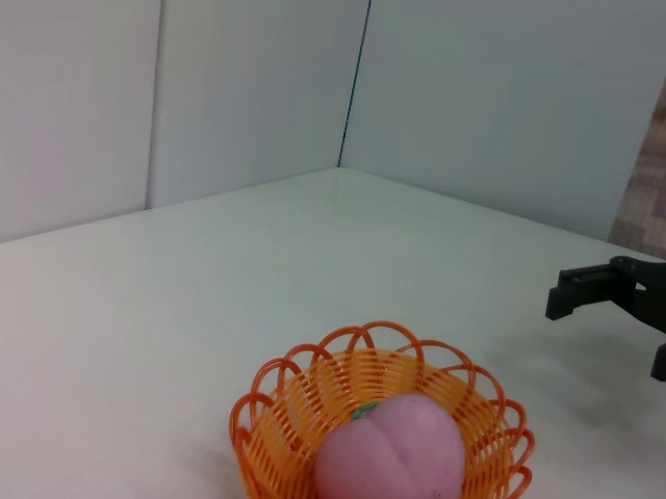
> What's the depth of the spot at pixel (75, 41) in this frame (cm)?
46.9
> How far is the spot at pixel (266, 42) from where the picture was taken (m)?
0.656
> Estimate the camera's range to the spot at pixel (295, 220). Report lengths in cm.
63.2
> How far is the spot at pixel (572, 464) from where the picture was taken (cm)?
33.6
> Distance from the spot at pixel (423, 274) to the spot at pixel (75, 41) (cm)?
33.1
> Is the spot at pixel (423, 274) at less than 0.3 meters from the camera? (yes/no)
No
